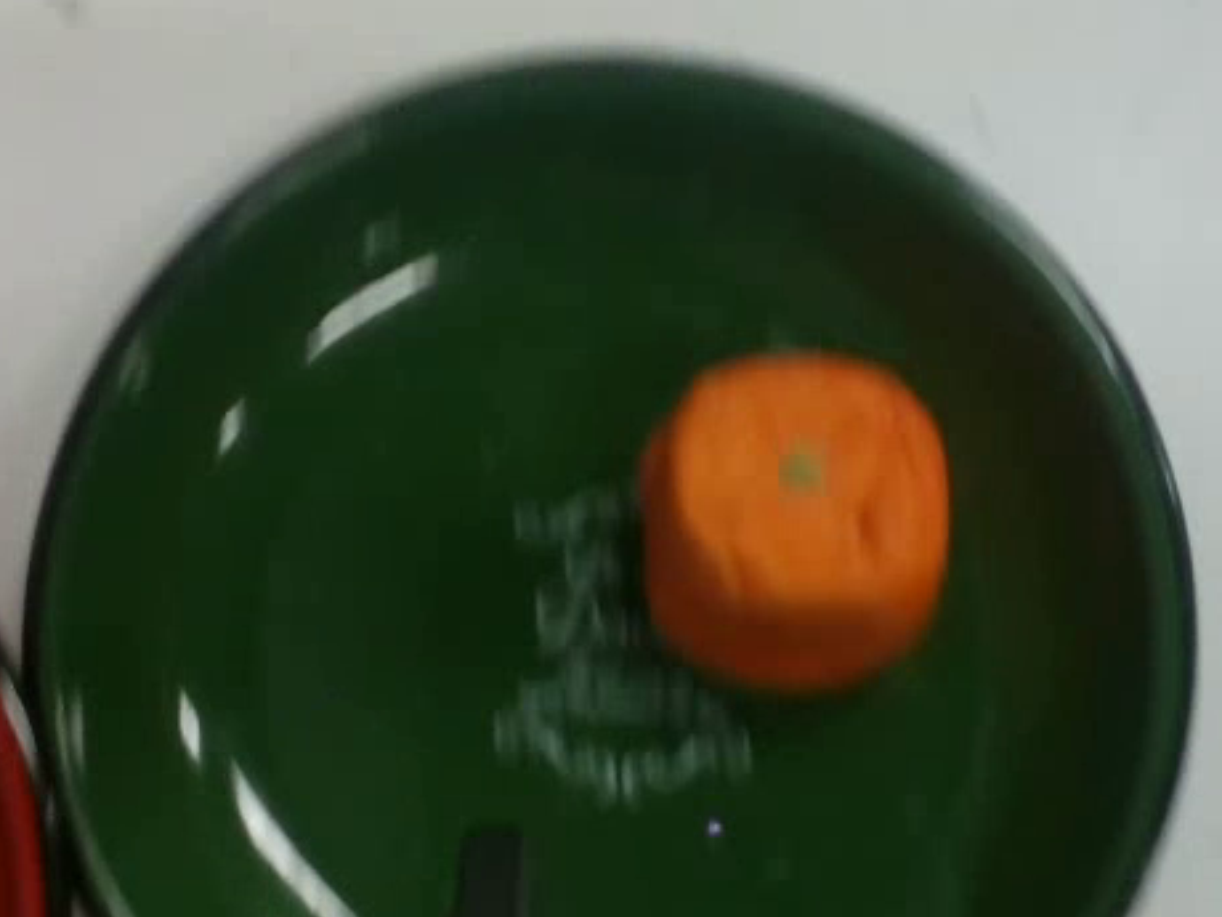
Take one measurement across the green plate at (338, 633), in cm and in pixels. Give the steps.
Real size ≈ 22.6 cm
Edges: (59, 459), (1191, 677)
Size in the image = √((1191 - 59)² + (677 - 459)²) = 1153 px
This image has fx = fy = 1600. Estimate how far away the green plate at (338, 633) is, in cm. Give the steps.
Distance from the camera = focal length × real size / size in the image = 1600 × 22.6 / 1153 = 31.4 cm
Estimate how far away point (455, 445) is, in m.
0.341
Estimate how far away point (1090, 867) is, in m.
0.317
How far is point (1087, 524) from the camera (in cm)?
33.1
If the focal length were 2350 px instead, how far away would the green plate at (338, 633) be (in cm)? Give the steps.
Distance from the camera = focal length × real size / size in the image = 2350 × 22.6 / 1153 = 46.1 cm
